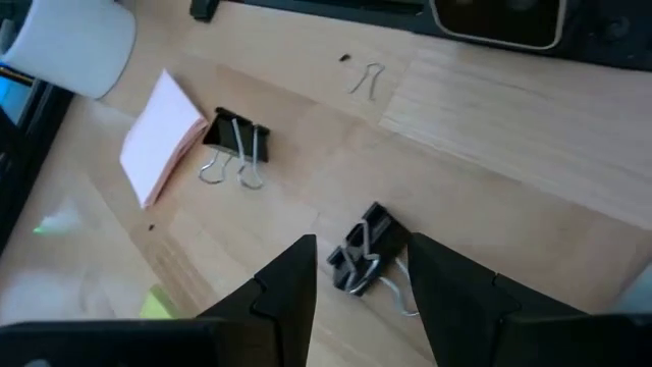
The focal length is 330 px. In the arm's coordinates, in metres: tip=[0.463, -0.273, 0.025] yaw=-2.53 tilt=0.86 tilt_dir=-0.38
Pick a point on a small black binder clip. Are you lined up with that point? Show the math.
Small black binder clip: at (359, 256)
Where the gripper would land if it went straight down: (376, 249)
Error right in the image ≈ -0.008 m
Error up in the image ≈ -0.002 m
Image right, in the arm's axes = (cos(yaw), sin(yaw)) = (cos(-2.53), sin(-2.53)) = (-0.819, -0.574)
Image up, in the arm's axes = (-sin(yaw), cos(yaw)) = (0.574, -0.819)
Move = error right × image right + error up × image up = -0.008 × (-0.819, -0.574) + (-0.002) × (0.574, -0.819) = (0.005, 0.006) m
Goal = tip + move = (0.463, -0.273) + (0.005, 0.006) = (0.468, -0.267) m
Distance to move = √(0.005² + 0.006²) = 0.008 m
Lined up (within 0.02 m)? 0.008 < 0.02, so yes
